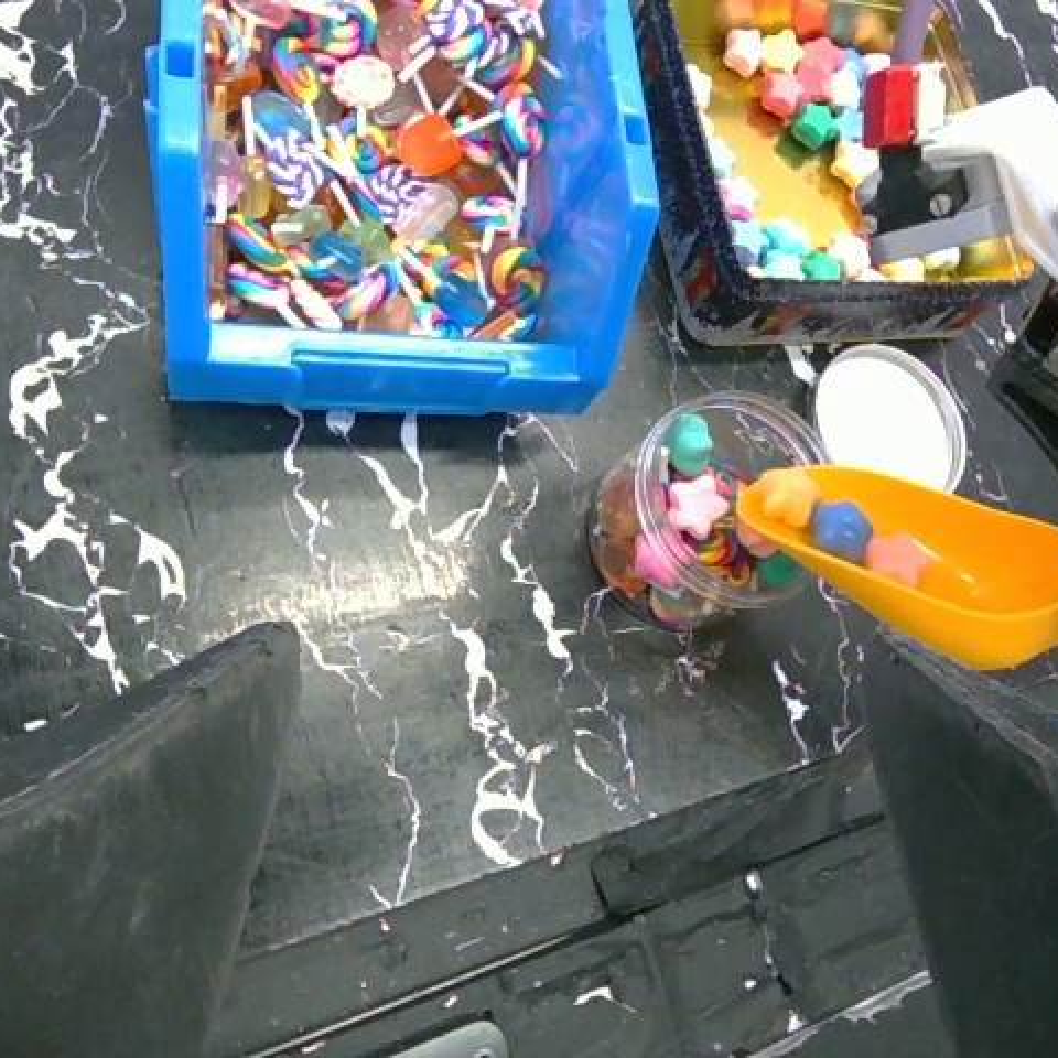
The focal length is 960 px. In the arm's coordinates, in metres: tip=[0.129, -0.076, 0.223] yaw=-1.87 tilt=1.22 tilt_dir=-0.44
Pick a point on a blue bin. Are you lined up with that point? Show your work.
Blue bin: pixel (234, 362)
Where the gripper would land, going straight down: (369, 765)
Offset right in the image ≈ -0.060 m
Offset up in the image ≈ 0.120 m
Image right, in the arm's axes = (cos(yaw), sin(yaw)) = (cos(-1.87), sin(-1.87)) = (-0.295, -0.956)
Image up, in the arm's axes = (-sin(yaw), cos(yaw)) = (0.956, -0.295)
Move = offset right * image right + offset up * image up = -0.060 * (-0.295, -0.956) + 0.120 * (0.956, -0.295) = (0.132, 0.022) m
New position = tip + move = (0.129, -0.076) + (0.132, 0.022) = (0.261, -0.054) m
Length of the move = sqrt(0.132^2 + 0.022^2) = 0.134 m
Lined up (within 0.02 m)? 0.134 >= 0.02, so no
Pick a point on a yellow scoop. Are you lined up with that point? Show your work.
Yellow scoop: pixel (995, 607)
Where the gripper would land, going straight down: (369, 765)
Offset right in the image ≈ 0.180 m
Offset up in the image ≈ 0.045 m
Image right, in the arm's axes = (cos(yaw), sin(yaw)) = (cos(-1.87), sin(-1.87)) = (-0.295, -0.956)
Image up, in the arm's axes = (-sin(yaw), cos(yaw)) = (0.956, -0.295)
Move = offset right * image right + offset up * image up = 0.180 * (-0.295, -0.956) + 0.045 * (0.956, -0.295) = (-0.010, -0.185) m
New position = tip + move = (0.129, -0.076) + (-0.010, -0.185) = (0.119, -0.261) m
Length of the move = sqrt((-0.010)^2 + (-0.185)^2) = 0.185 m
Lined up (within 0.02 m)? 0.185 >= 0.02, so no
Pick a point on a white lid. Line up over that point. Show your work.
White lid: pixel (884, 408)
Where the gripper would land, going straight down: (369, 765)
Offset right in the image ≈ 0.236 m
Offset up in the image ≈ 0.176 m
Image right, in the arm's axes = (cos(yaw), sin(yaw)) = (cos(-1.87), sin(-1.87)) = (-0.295, -0.956)
Image up, in the arm's axes = (-sin(yaw), cos(yaw)) = (0.956, -0.295)
Move = offset right * image right + offset up * image up = 0.236 * (-0.295, -0.956) + 0.176 * (0.956, -0.295) = (0.099, -0.278) m
New position = tip + move = (0.129, -0.076) + (0.099, -0.278) = (0.228, -0.354) m
Length of the move = sqrt(0.099^2 + (-0.278)^2) = 0.295 m
Lined up before moving (within 0.02 m)? 0.295 >= 0.02, so no
